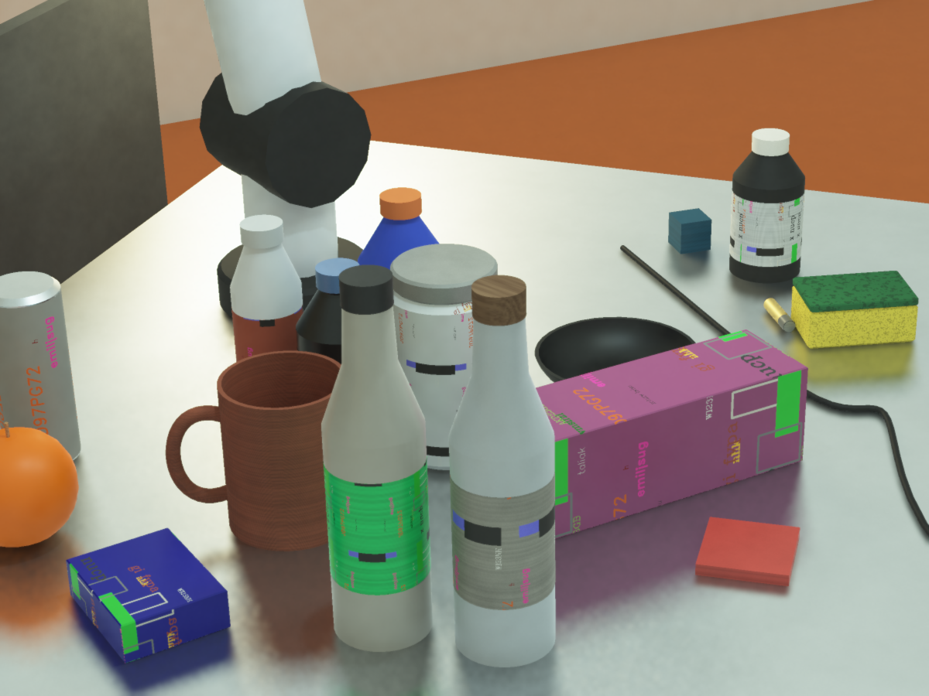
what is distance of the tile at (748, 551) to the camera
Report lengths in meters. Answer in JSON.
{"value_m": 1.23}
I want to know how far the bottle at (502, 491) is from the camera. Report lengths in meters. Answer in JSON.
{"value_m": 1.09}
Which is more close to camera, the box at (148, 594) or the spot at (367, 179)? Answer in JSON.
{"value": "box at (148, 594)"}
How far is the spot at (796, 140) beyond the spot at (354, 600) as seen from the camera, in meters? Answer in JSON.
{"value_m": 3.24}
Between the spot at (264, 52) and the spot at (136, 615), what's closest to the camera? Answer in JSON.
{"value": "spot at (136, 615)"}
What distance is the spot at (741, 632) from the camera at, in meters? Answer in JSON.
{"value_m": 1.17}
